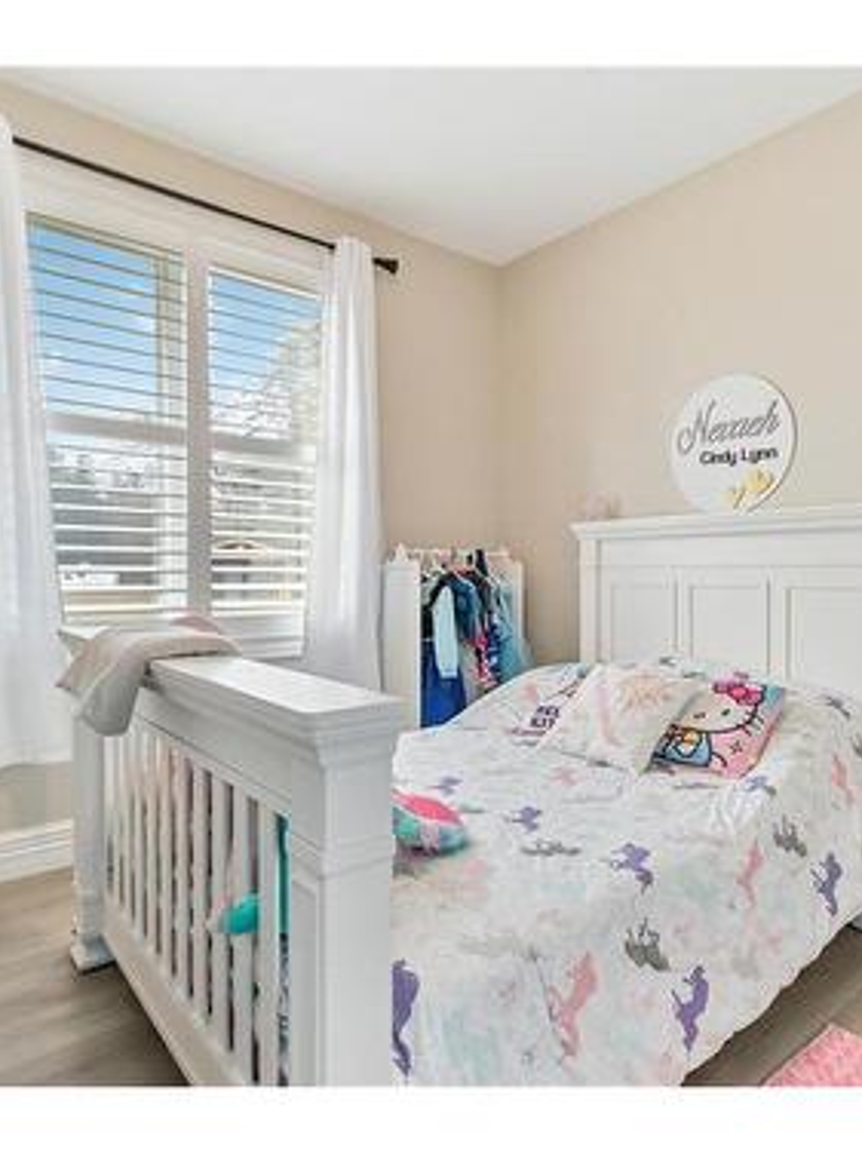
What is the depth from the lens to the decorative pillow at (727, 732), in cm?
191.4
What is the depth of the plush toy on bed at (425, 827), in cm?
129.6
